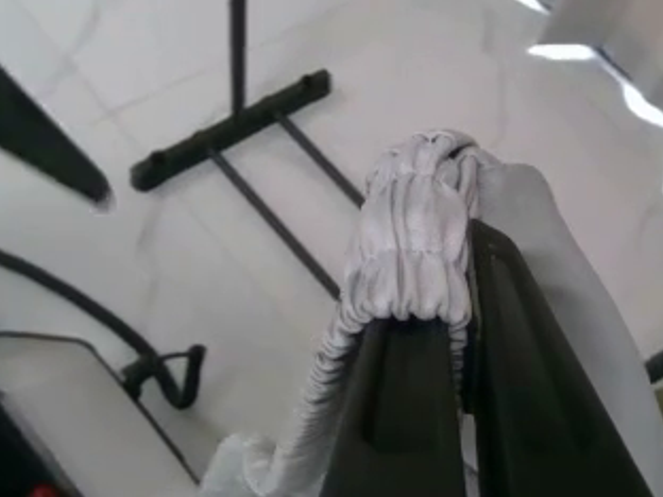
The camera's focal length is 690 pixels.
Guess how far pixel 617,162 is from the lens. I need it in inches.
50.7 inches

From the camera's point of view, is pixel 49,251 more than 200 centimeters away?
no

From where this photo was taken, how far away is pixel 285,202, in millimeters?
1164 millimeters

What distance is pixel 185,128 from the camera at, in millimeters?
1216 millimeters

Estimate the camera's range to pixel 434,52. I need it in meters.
1.371 meters

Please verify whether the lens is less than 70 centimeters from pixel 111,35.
no

